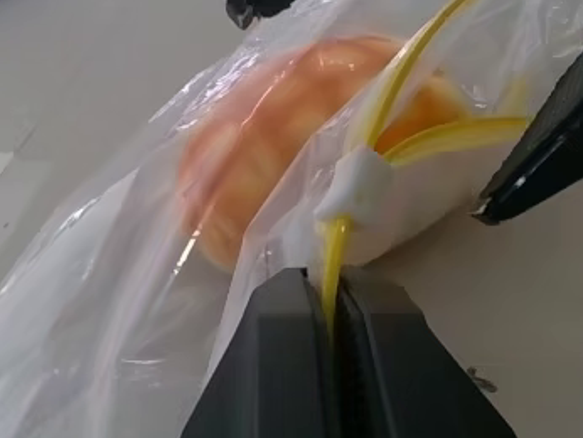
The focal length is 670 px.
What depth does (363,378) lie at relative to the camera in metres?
0.070

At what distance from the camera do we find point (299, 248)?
99 mm

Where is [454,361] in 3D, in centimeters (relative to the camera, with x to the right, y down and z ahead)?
(1.7, 1.5, 7.1)

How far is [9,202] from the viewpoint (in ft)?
0.934

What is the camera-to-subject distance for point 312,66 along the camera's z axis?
0.590 feet

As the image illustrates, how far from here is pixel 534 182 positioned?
100 mm

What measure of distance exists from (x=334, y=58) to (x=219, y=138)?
1.49 inches

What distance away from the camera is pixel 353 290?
3.27 inches

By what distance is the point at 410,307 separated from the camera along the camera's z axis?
0.079 meters

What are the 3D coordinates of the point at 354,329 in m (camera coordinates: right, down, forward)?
(0.007, 0.013, 0.076)

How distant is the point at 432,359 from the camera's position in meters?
0.071

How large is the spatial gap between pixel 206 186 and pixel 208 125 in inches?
0.96

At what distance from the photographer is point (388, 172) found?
4.02 inches

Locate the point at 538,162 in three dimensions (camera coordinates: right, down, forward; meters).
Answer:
(0.035, -0.008, 0.098)
